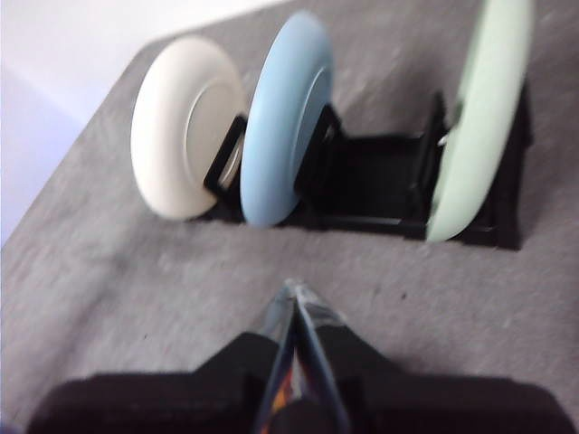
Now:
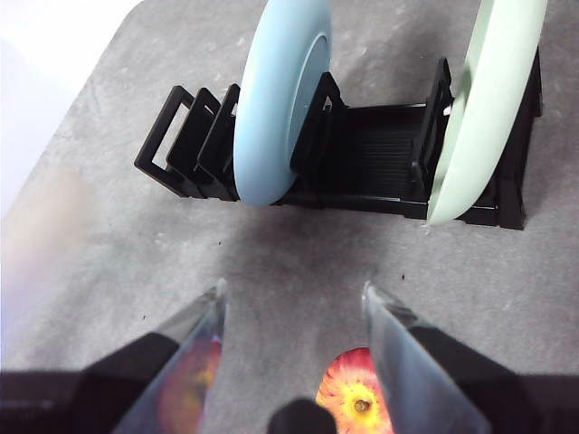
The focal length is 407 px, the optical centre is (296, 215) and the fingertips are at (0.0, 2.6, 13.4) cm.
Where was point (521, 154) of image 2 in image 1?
[514, 179]
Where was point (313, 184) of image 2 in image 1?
[316, 207]
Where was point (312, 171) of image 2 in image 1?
[315, 195]
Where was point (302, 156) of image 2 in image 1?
[305, 182]
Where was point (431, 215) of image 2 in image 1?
[430, 234]
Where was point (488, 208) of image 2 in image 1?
[485, 230]
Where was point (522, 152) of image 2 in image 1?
[514, 177]
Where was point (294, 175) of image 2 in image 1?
[297, 199]
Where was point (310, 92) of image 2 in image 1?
[312, 123]
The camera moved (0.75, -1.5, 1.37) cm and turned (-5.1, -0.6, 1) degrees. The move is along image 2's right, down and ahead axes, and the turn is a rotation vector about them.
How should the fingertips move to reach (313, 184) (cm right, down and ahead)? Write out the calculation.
Match in image 1: (316, 207)
Lens distortion: small
Corrected for the turn = (316, 207) rotated by (5.1, 0.6, -1) degrees = (320, 170)
Disparity in y = 170 − 184 = -14 px
Pixels from centre = 170 − 215 = -45 px
Depth = (focal length × move down − pixels from centre × move ahead) ÷ disparity = (407 × (-1.5) − (-45) × 1.37) ÷ (-14) = (-610.5 − (-61.65)) ÷ (-14) = -548.85 ÷ (-14) = 39.2 cm
Right of the camera = (x − centre x) × depth ÷ focal length = (313 − 296) × 39.2 ÷ 407 = 1.6 cm
Down from the camera = (y − centre y) × depth ÷ focal length = (184 − 215) × 39.2 ÷ 407 = -3.0 cm
From the fingertips = (right, down, depth) − fingertips = (1.6, -3.0, 39.2) − (0.0, 2.6, 13.4) = (1.6, -5.6, 25.8) cm
Would closing now pinch that exact spot? no
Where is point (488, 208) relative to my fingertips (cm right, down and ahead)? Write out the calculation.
Match in image 1: (485, 230)
Lens distortion: small
Corrected for the turn = (485, 230) rotated by (5.1, 0.6, -1) degrees = (490, 190)
Disparity in y = 190 − 208 = -18 px
Pixels from centre = 190 − 215 = -25 px
Depth = (focal length × move down − pixels from centre × move ahead) ÷ disparity = (407 × (-1.5) − (-25) × 1.37) ÷ (-18) = (-610.5 − (-34.25)) ÷ (-18) = -576.25 ÷ (-18) = 32.0 cm
Right of the camera = (x − centre x) × depth ÷ focal length = (488 − 296) × 32.0 ÷ 407 = 15.1 cm
Down from the camera = (y − centre y) × depth ÷ focal length = (208 − 215) × 32.0 ÷ 407 = -0.6 cm
From the fingertips = (right, down, depth) − fingertips = (15.1, -0.6, 32.0) − (0.0, 2.6, 13.4) = (15.1, -3.2, 18.6) cm
Would closing now pinch that exact spot? no
